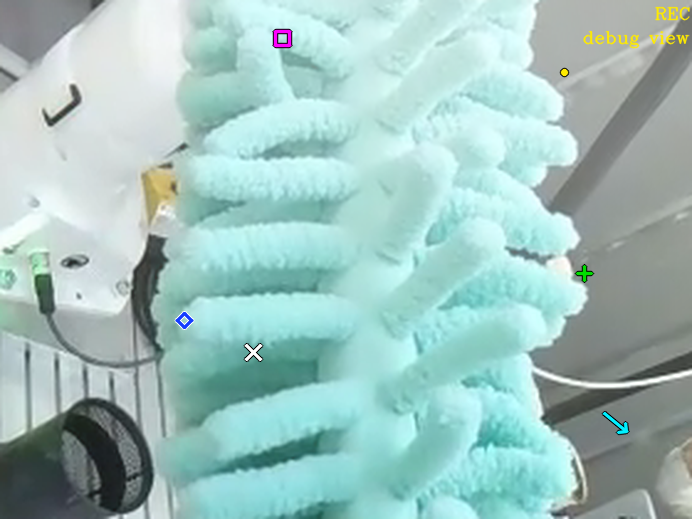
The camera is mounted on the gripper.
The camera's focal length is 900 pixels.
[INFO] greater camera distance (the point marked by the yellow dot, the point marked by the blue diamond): The point marked by the yellow dot
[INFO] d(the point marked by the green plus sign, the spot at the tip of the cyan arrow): 0.51 m
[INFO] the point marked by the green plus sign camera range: 2.68 m
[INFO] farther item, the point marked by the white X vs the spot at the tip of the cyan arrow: The spot at the tip of the cyan arrow
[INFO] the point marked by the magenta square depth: 0.13 m
